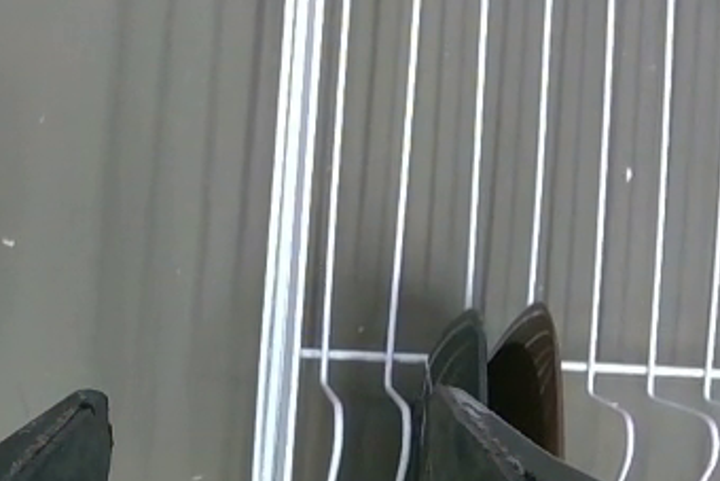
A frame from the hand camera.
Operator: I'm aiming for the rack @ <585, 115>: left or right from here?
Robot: right
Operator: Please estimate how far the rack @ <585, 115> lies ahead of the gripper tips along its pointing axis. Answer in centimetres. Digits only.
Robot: 22.3
